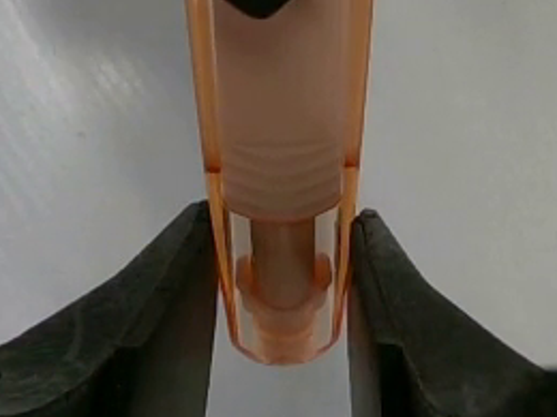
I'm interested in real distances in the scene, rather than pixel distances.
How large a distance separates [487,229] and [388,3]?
86 millimetres

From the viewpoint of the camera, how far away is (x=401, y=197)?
0.286m

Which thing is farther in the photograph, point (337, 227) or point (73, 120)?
point (73, 120)

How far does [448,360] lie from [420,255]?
0.687 feet

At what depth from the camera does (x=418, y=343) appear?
88mm

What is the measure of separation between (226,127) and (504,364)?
59mm

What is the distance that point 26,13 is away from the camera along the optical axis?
26.0cm

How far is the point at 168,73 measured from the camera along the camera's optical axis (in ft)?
0.883

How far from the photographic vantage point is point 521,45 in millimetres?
286

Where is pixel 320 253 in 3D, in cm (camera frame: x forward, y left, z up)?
(14.0, -0.7, -0.7)

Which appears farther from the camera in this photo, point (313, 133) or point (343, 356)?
point (343, 356)

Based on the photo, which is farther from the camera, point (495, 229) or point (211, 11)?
point (495, 229)

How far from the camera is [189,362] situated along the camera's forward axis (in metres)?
0.115

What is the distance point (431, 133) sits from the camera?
28.5 centimetres

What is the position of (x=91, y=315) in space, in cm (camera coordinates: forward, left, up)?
(9.8, 2.1, -1.2)

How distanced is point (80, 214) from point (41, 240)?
0.047 feet

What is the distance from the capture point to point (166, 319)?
0.097m
